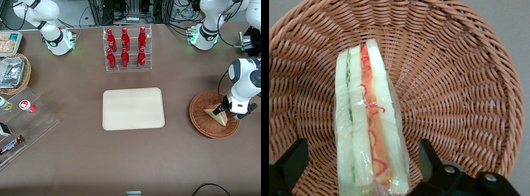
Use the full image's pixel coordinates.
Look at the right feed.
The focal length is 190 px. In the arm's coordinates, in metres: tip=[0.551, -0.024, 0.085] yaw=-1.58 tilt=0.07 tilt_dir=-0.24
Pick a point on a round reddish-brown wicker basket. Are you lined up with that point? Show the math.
Round reddish-brown wicker basket: at (455, 49)
Going straight down, the gripper lands at: (365, 142)
Offset right in the image ≈ 0.102 m
Offset up in the image ≈ 0.082 m
Image right, in the arm's axes = (cos(yaw), sin(yaw)) = (cos(-1.58), sin(-1.58)) = (-0.009, -1.000)
Image up, in the arm's axes = (-sin(yaw), cos(yaw)) = (1.000, -0.009)
Move = offset right × image right + offset up × image up = 0.102 × (-0.009, -1.000) + 0.082 × (1.000, -0.009) = (0.081, -0.103) m
Target = tip + move = (0.551, -0.024) + (0.081, -0.103) = (0.632, -0.127) m
Length of the move = √(0.081² + (-0.103)²) = 0.131 m
Lined up (within 0.02 m)? 0.131 ≥ 0.02, so no
